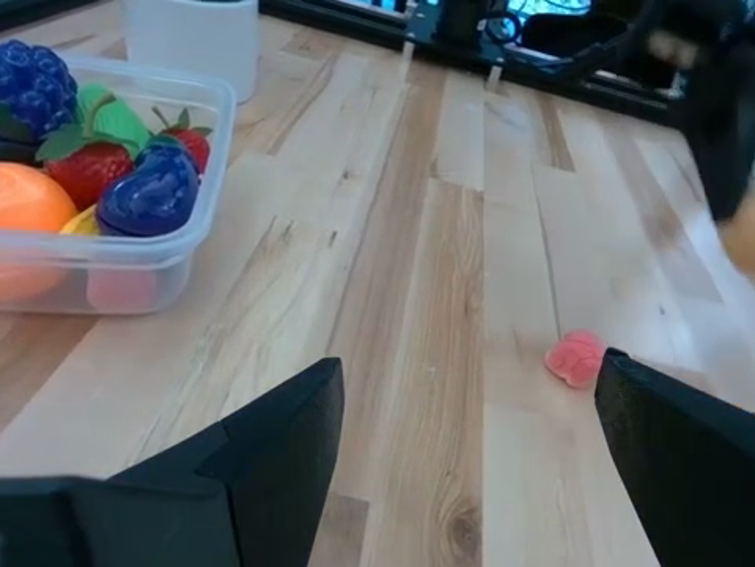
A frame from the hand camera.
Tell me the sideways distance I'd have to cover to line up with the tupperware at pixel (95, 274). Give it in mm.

left 139 millimetres

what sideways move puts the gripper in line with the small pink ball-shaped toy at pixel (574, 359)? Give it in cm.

right 6.7 centimetres

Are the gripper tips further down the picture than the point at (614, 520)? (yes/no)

no

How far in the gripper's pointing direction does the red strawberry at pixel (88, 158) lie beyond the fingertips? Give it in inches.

5.0 inches

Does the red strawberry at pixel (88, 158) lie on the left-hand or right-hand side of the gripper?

left

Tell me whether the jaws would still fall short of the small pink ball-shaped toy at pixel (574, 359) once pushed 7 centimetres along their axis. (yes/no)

yes

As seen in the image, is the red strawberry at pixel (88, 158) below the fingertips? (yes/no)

no

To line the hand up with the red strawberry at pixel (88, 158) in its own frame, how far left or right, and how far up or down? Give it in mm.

left 153 millimetres; up 34 millimetres

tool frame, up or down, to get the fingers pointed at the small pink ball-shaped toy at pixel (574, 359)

down

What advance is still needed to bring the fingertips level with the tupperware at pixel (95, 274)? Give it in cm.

9.3 centimetres

